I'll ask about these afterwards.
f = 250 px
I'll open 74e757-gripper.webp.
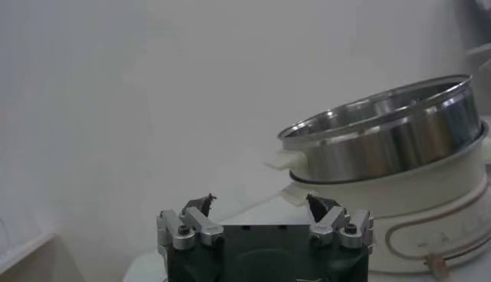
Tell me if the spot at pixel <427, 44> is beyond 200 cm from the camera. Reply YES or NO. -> NO
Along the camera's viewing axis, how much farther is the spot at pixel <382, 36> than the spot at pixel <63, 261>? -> 15.8 cm
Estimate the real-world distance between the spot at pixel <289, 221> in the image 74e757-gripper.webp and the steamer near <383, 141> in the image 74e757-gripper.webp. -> 37.2 cm
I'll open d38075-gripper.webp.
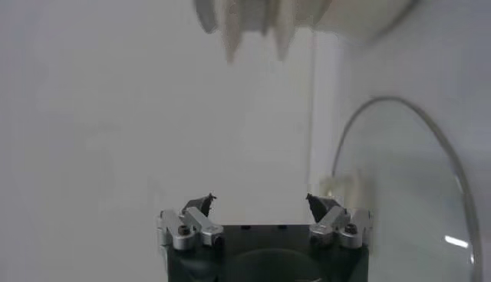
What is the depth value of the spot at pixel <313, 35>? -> 61.9 cm
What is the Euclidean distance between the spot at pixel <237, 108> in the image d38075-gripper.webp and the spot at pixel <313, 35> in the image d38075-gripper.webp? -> 26.0 cm
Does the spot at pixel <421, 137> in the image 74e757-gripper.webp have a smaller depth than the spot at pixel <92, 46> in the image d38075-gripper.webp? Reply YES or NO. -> YES
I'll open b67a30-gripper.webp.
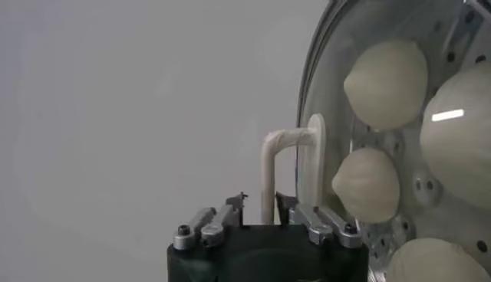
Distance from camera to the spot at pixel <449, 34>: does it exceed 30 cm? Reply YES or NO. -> NO
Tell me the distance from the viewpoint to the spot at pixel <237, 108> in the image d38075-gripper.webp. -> 61.2 cm
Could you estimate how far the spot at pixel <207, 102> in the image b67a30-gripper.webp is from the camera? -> 56.6 cm
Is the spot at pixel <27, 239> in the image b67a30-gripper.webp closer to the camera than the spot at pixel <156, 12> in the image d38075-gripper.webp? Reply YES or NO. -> YES
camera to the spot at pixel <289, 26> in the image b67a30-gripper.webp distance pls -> 60.4 cm
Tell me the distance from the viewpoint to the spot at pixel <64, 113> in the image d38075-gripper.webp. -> 55.0 cm
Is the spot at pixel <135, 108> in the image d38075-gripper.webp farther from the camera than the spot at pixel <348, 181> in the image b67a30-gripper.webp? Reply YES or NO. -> YES
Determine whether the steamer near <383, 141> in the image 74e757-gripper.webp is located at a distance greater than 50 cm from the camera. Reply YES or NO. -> NO
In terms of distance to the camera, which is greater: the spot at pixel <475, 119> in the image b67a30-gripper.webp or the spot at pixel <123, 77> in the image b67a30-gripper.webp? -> the spot at pixel <123, 77> in the image b67a30-gripper.webp
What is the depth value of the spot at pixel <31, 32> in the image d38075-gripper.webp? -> 55.1 cm
